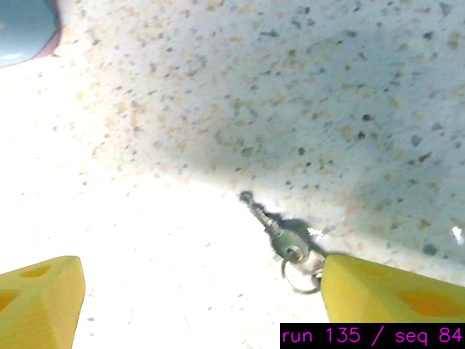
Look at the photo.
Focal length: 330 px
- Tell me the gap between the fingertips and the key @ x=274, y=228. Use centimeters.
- 3.5 cm
